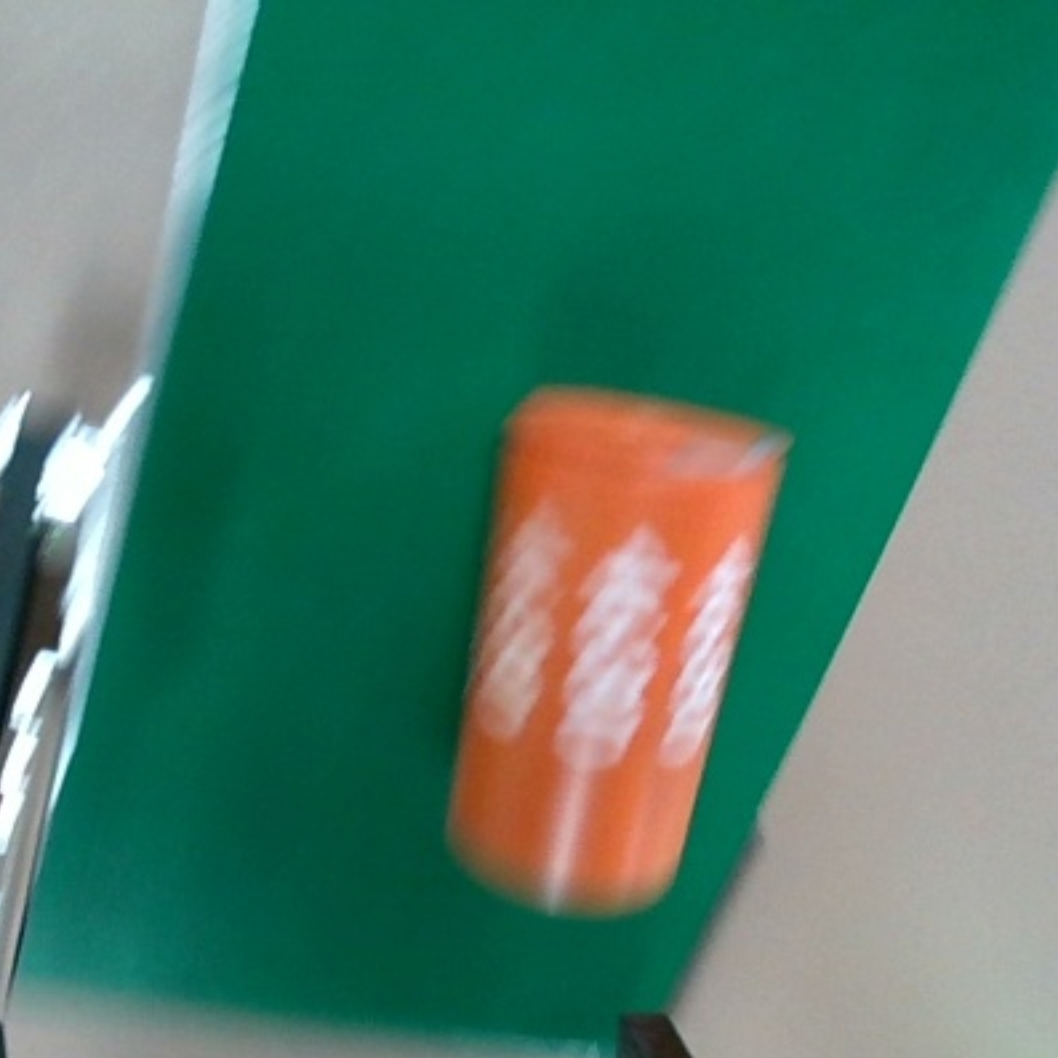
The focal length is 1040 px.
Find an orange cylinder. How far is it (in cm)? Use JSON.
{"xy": [632, 505], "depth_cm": 17.1}
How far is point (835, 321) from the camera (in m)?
0.186
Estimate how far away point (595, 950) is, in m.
0.234
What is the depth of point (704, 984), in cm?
33.7
